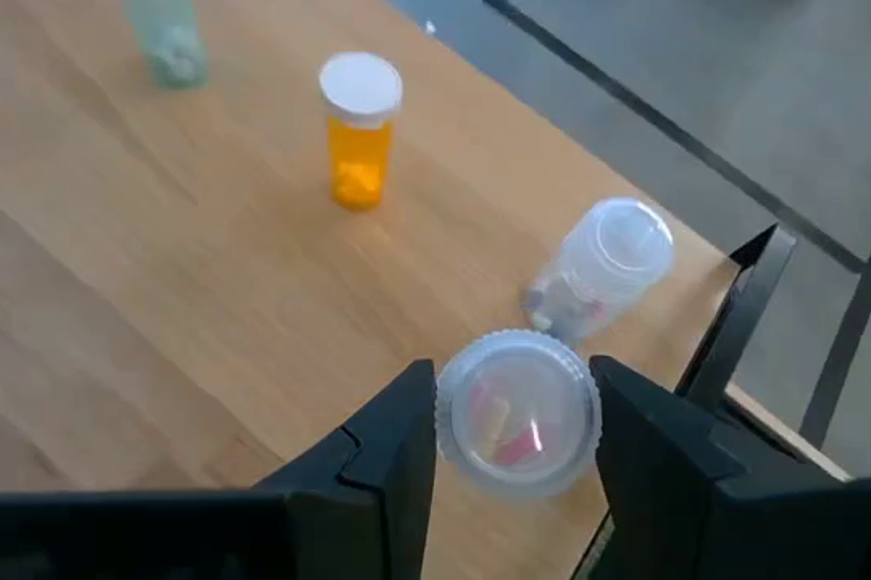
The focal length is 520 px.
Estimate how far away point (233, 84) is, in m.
0.23
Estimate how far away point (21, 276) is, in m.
0.31
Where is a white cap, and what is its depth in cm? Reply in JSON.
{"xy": [362, 81], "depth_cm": 16.5}
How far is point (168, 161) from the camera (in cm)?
20.7
